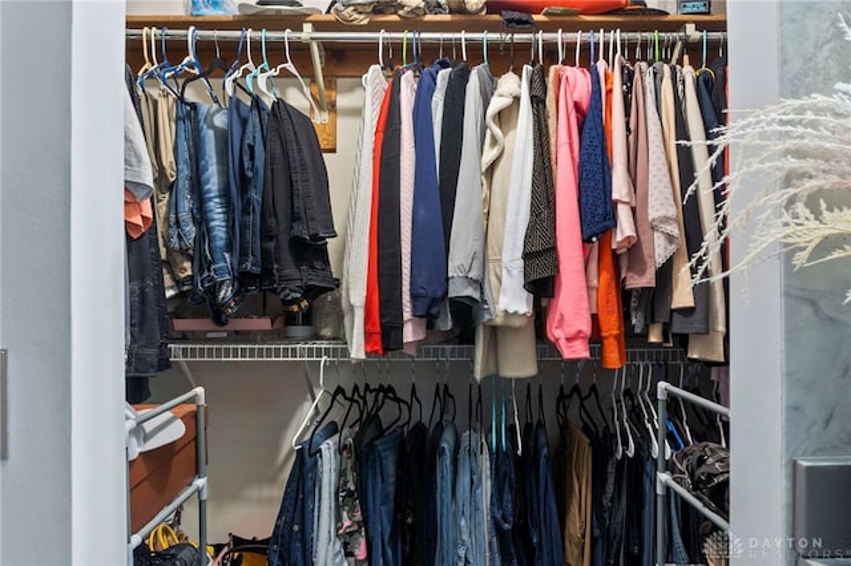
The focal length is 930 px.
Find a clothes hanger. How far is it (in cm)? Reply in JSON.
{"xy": [646, 415], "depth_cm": 227.9}
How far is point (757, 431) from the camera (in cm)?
127.6
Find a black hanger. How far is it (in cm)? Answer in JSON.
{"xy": [323, 417], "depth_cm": 229.0}
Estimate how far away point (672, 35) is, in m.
2.30
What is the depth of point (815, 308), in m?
1.24
